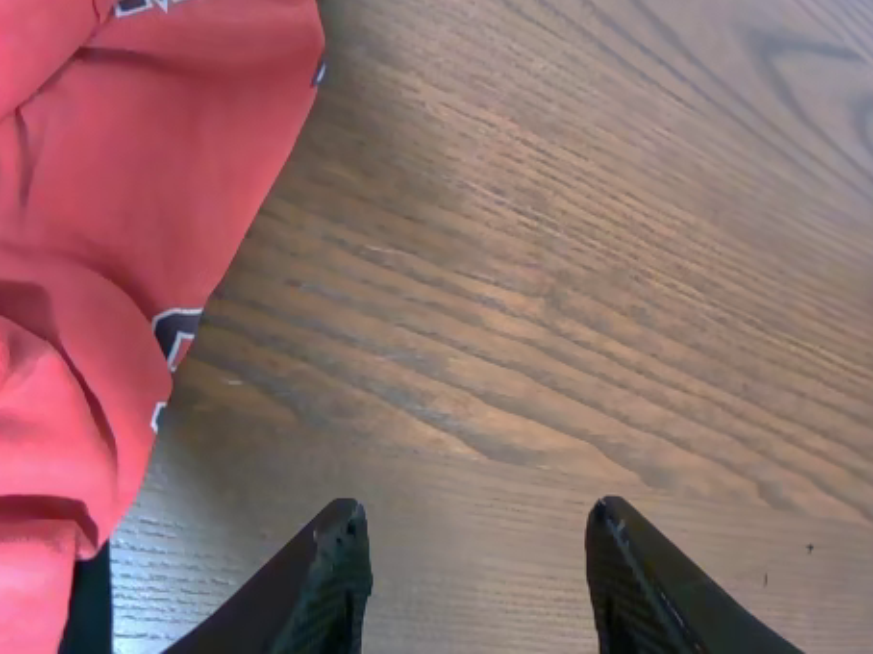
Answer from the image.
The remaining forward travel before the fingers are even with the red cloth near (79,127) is 106 millimetres.
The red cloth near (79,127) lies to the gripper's left.
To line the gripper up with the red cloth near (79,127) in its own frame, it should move 111 millimetres to the left and 41 millimetres up.
